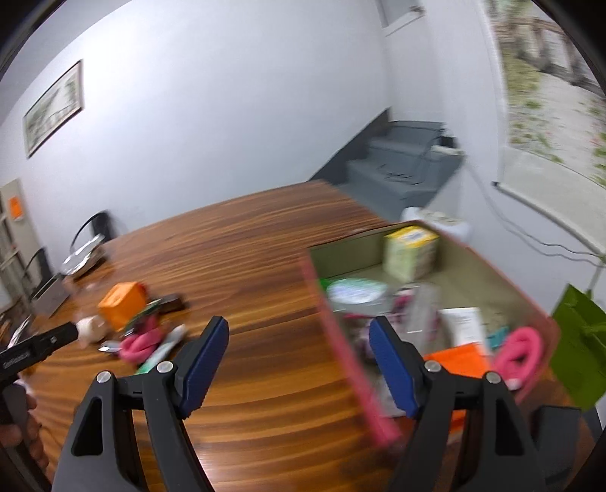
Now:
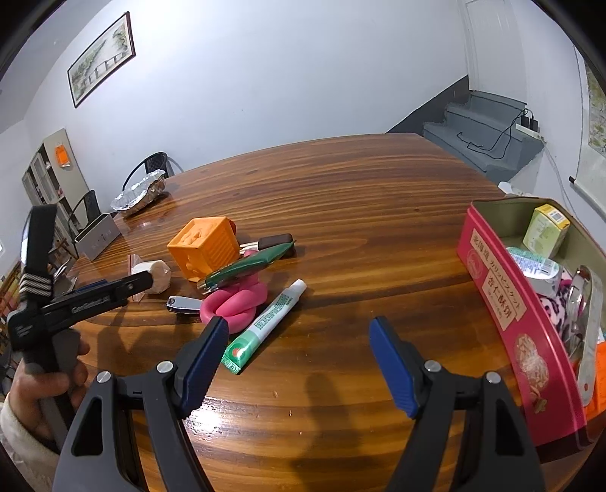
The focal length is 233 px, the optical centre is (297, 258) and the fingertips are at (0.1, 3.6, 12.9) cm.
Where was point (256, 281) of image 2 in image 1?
[152, 327]
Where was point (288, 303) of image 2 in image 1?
[172, 341]
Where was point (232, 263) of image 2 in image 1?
[134, 316]
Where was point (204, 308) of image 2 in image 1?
[122, 348]
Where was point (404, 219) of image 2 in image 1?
[270, 269]
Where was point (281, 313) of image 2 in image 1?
[168, 348]
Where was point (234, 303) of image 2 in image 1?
[137, 343]
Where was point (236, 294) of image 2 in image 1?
[139, 337]
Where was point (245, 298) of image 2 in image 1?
[144, 339]
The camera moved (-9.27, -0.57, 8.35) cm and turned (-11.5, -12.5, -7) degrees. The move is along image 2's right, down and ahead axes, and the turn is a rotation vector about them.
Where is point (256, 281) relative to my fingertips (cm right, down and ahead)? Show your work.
In image 1: (152, 327)
Lens distortion: too large to triangulate
Depth by eye ≈ 20.2 cm
Right of the camera = (x - centre x) · depth / focal length = (256 - 297) · 20.2 / 233 = -3.6 cm
Down from the camera = (y - centre y) · depth / focal length = (281 - 258) · 20.2 / 233 = 2.0 cm
From the fingertips = (right, down, depth) - fingertips = (-3.6, 2.0, 20.2) - (0.1, 3.6, 12.9) = (-3.7, -1.6, 7.3) cm
Between the fingers? no
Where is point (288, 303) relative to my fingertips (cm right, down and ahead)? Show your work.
In image 1: (172, 341)
Lens distortion: too large to triangulate
Depth by eye ≈ 18.9 cm
Right of the camera = (x - centre x) · depth / focal length = (288 - 297) · 18.9 / 233 = -0.7 cm
Down from the camera = (y - centre y) · depth / focal length = (303 - 258) · 18.9 / 233 = 3.7 cm
From the fingertips = (right, down, depth) - fingertips = (-0.7, 3.7, 18.9) - (0.1, 3.6, 12.9) = (-0.8, 0.1, 6.0) cm
Between the fingers? no
